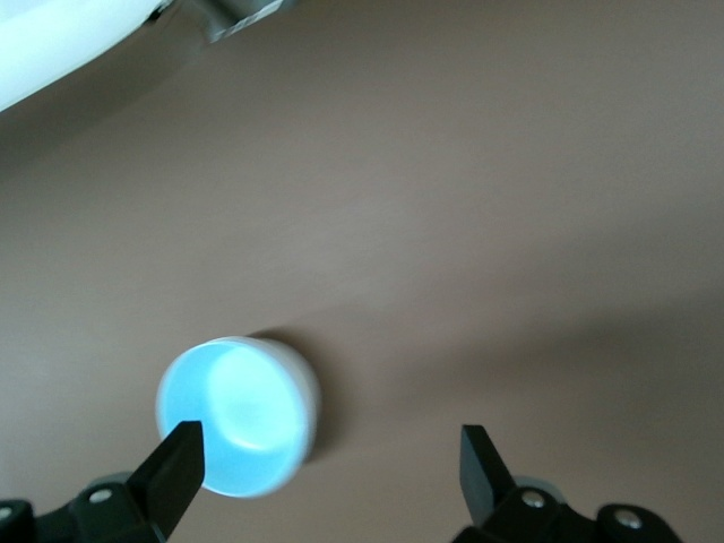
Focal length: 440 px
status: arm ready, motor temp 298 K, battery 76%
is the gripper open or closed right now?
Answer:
it's open
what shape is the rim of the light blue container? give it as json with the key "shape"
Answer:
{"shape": "round"}
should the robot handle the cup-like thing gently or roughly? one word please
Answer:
gently
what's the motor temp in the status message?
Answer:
298 K
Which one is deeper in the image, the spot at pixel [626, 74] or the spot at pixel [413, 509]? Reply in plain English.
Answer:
Probably the spot at pixel [413, 509].
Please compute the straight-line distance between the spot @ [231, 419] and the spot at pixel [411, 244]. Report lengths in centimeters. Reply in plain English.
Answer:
roughly 21.1 cm
